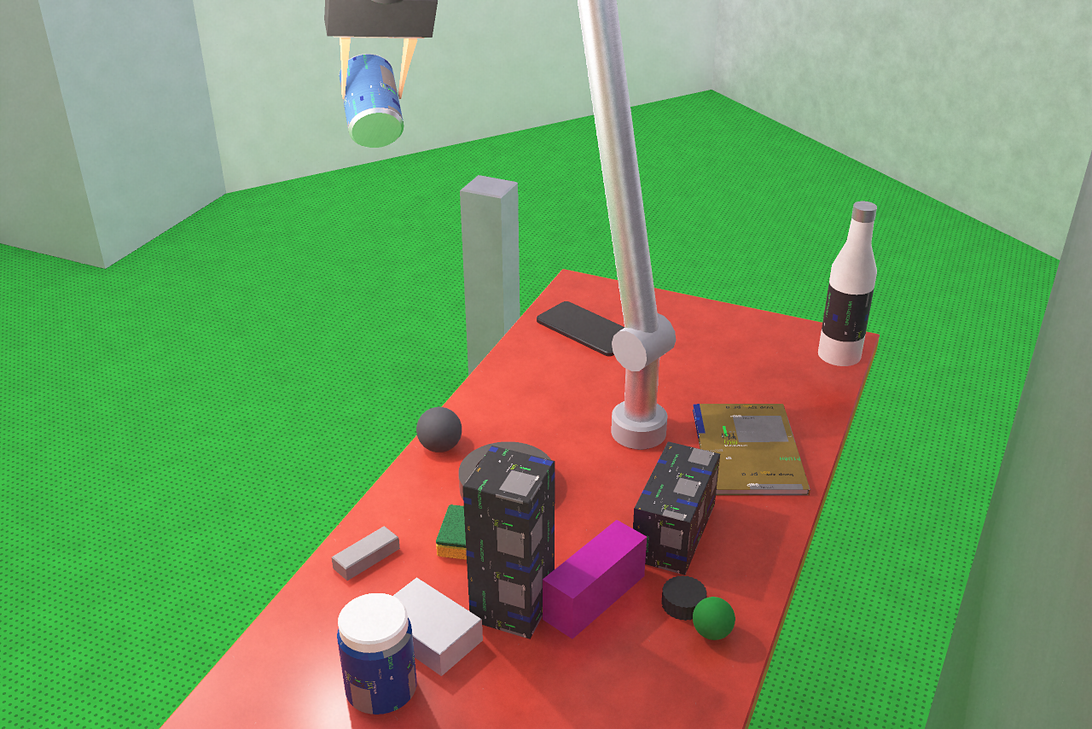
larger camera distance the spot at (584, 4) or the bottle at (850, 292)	The bottle at (850, 292)
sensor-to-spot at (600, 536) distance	1.2 m
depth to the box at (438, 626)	1.1 m
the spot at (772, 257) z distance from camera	3.7 m
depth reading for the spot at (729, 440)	1.4 m
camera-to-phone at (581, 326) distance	1.6 m
